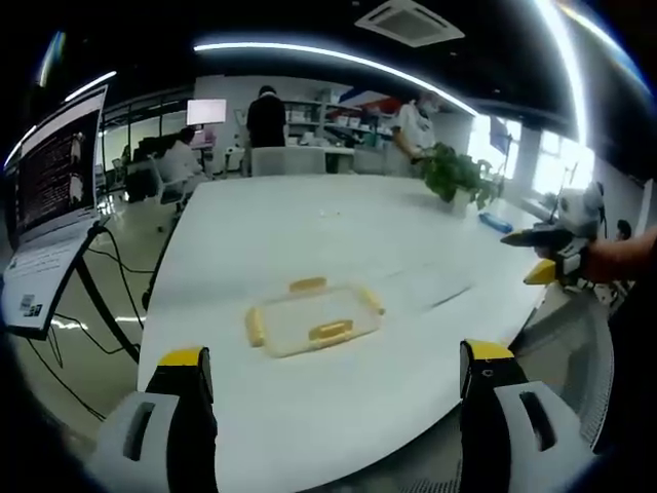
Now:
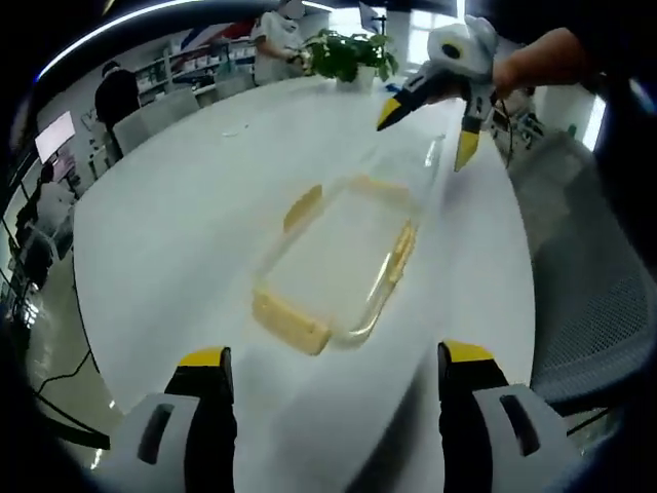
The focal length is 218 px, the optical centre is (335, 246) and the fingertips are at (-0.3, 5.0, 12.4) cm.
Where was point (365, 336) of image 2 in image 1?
[282, 356]
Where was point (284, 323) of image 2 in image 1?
[252, 326]
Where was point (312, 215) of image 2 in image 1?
[312, 293]
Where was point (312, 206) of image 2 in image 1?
[315, 288]
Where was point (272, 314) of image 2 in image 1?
[251, 320]
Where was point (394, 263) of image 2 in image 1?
[319, 335]
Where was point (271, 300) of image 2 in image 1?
[255, 314]
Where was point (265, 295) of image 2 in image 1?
[255, 311]
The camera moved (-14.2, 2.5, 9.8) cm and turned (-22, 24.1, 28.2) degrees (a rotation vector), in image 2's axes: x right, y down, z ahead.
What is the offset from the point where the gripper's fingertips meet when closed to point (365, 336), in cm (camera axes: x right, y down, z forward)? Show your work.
Match in image 1: (282, 356)
Lens distortion: large, but it mostly cancels out here
Without the rotation = (282, 356) rotated by (22, -24.1, -28.2) degrees = (230, 309)
Parallax in x = 230 - 365 = -135 px
Pixels from centre = 230 - 335 = -105 px
Depth = (focal length * move right - pixels from centre * move ahead) / parallax = (218 * (-14.2) - (-105) * 9.8) / (-135) = (-3095.6 - (-1029)) / (-135) = -2066.6 / (-135) = 15.3 cm
Right of the camera ≈ 2.3 cm
Down from the camera ≈ 6.8 cm
From the fingertips = (right, down, depth) - fingertips = (2.3, 6.8, 15.3) - (-0.3, 5.0, 12.4) = (2.6, 1.8, 2.9) cm
Would closing now pinch that exact spot? no
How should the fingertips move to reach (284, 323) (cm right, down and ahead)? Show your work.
Match in image 1: (252, 326)
Lens distortion: small
Without the rotation = (252, 326) rotated by (22, -24.1, -28.2) degrees = (179, 306)
Parallax in x = 179 - 284 = -105 px
Pixels from centre = 179 - 335 = -156 px
Depth = (focal length * move right - pixels from centre * move ahead) / parallax = (218 * (-14.2) - (-156) * 9.8) / (-105) = (-3095.6 - (-1528.8)) / (-105) = -1566.8 / (-105) = 14.9 cm
Right of the camera ≈ -3.7 cm
Down from the camera ≈ 5.6 cm
From the fingertips = (right, down, depth) - fingertips = (-3.7, 5.6, 14.9) - (-0.3, 5.0, 12.4) = (-3.4, 0.6, 2.5) cm
Would closing now pinch that exact spot? no
